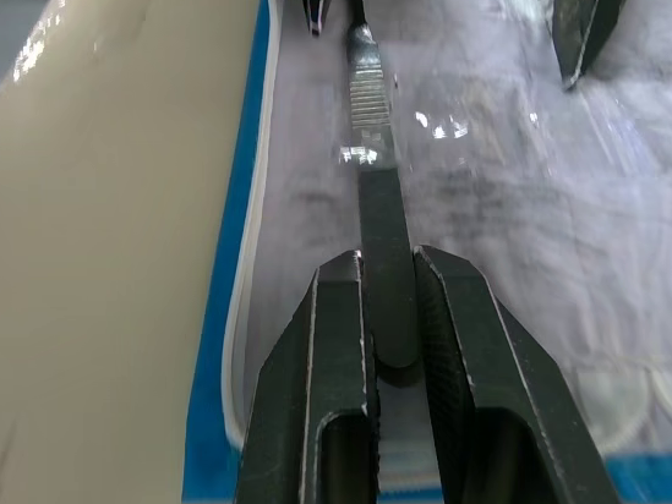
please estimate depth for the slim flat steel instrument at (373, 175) Roughly 0.118 m from the viewpoint.
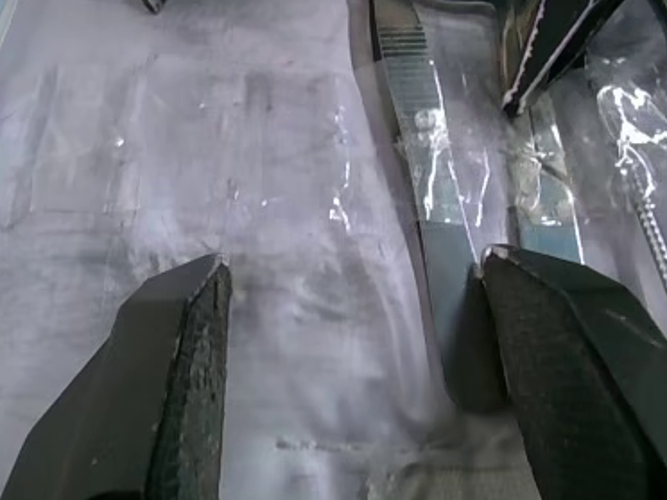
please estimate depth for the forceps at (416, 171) Roughly 0.117 m from the viewpoint.
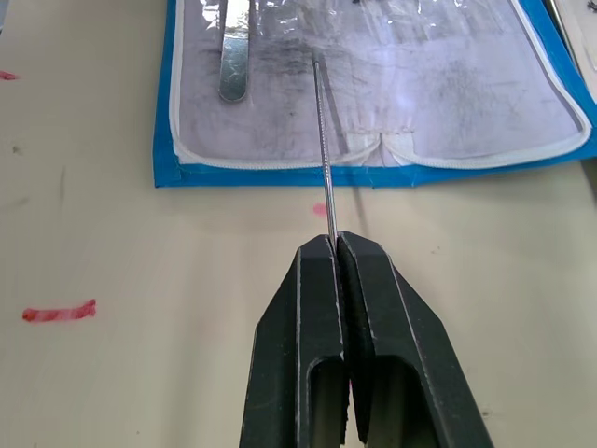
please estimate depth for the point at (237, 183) Roughly 0.143 m from the viewpoint.
